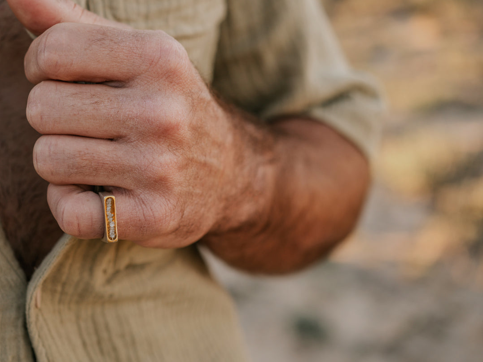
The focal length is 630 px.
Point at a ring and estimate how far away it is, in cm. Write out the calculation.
Position in the image: (109, 217)
Endpoints: (107, 194), (111, 241)
Size in pixels = √((111 − 107)² + (241 − 194)²) = 47 px
Actual size ≈ 1.8 cm
Depth = focal length × actual size ÷ size in pixels = 630 × 1.8 ÷ 47 = 24.1 cm
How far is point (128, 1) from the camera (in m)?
0.281
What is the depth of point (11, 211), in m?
0.273
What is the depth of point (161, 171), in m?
0.241
